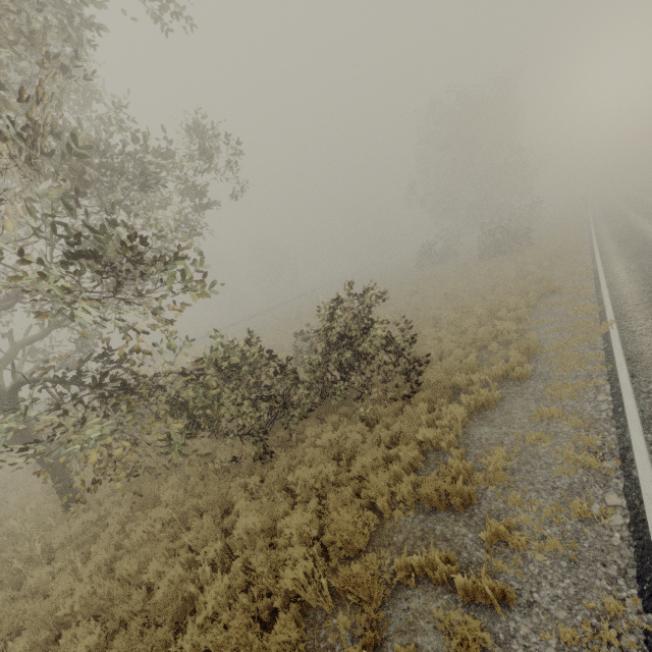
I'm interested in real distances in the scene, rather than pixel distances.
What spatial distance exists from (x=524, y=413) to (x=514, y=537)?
11.5ft

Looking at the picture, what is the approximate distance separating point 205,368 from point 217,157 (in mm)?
7510

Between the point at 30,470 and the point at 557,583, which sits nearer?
the point at 557,583

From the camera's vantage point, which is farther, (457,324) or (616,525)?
(457,324)

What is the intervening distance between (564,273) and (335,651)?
761 inches

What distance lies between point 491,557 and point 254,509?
4671mm

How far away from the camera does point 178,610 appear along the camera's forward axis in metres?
5.32

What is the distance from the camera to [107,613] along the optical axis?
591cm

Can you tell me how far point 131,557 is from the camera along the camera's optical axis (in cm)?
646

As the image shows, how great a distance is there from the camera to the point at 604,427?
6.17 m

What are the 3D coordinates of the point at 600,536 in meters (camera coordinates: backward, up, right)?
(-4.38, -2.83, 3.69)

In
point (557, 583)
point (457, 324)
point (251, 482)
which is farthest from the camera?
point (457, 324)

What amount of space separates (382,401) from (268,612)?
568cm

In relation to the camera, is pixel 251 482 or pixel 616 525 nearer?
pixel 616 525

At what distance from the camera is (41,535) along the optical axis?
8273 millimetres

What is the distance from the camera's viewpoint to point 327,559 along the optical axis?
559cm

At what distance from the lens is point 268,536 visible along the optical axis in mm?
6246

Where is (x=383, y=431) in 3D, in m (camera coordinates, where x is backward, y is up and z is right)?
(-8.15, -2.64, 1.44)

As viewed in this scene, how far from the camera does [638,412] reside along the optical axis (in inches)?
239

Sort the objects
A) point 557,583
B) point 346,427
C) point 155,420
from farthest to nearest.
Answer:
point 346,427
point 155,420
point 557,583

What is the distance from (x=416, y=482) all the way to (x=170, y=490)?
248 inches

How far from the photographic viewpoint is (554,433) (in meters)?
6.46
